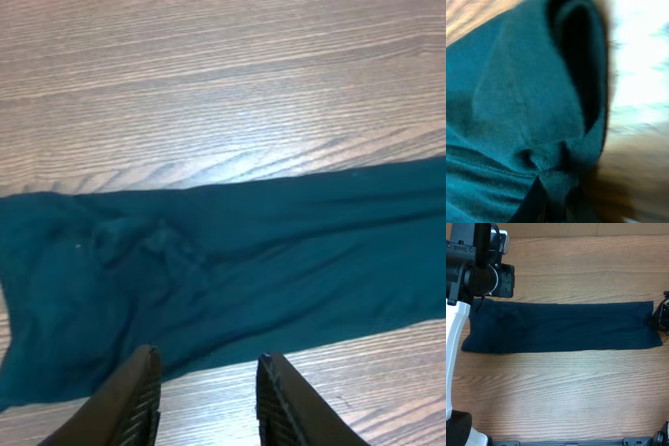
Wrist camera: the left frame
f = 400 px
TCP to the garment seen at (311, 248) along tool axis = 291 mm
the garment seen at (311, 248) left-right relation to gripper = right
